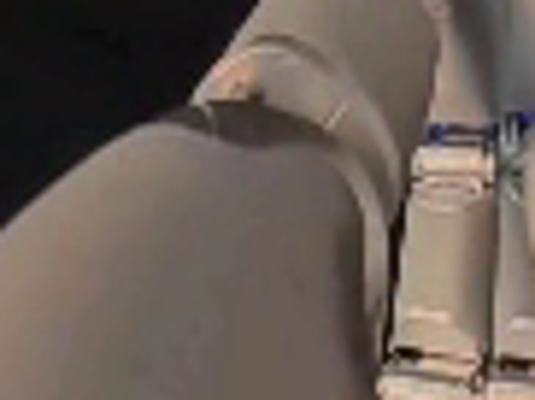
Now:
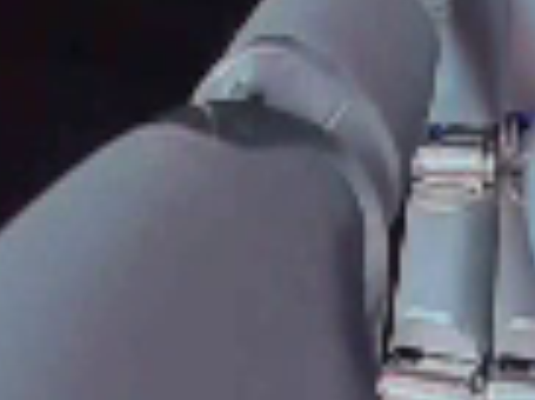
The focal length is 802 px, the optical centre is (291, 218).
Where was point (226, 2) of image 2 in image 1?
out of view
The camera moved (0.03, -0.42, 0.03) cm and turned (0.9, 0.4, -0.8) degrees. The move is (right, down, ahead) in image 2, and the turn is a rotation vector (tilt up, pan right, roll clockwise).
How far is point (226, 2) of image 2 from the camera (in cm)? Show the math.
Same point in image 1: out of view, so can't triangulate
Depth by eye ~ 84.4 cm
